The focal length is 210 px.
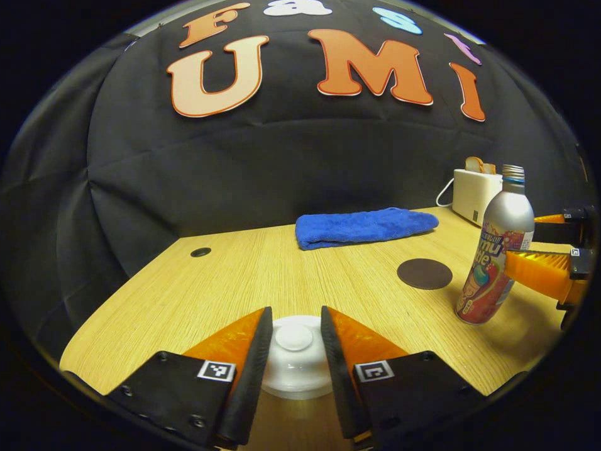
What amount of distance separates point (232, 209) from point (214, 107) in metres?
0.357

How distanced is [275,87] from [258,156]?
239 mm

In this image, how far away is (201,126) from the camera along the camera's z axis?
1.497 ft

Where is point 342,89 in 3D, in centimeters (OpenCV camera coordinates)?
(12.0, -41.9, 42.1)

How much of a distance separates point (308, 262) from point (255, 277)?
108mm

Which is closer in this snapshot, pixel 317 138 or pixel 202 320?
pixel 202 320

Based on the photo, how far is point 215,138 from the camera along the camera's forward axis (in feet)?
1.572

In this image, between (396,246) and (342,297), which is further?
(396,246)

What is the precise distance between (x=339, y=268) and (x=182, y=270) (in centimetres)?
33.5

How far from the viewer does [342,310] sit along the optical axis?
23.9 cm

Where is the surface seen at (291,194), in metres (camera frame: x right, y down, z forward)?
(-0.026, -0.102, 0.576)

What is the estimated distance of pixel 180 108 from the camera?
0.415m

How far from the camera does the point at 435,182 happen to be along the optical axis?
0.551m

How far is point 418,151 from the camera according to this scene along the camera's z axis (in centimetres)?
49.6

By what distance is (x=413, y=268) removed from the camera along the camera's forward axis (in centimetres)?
30.3

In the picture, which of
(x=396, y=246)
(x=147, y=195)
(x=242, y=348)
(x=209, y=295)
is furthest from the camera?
(x=147, y=195)

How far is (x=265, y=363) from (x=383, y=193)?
59.9 centimetres

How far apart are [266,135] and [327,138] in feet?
0.543

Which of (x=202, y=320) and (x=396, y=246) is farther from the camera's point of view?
(x=396, y=246)

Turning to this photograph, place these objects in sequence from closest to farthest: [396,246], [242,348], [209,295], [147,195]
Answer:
[242,348]
[209,295]
[396,246]
[147,195]

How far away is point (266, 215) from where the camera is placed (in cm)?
60.0

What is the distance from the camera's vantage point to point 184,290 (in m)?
0.308

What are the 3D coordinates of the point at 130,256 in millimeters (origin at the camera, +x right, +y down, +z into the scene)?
(-612, 123, 526)
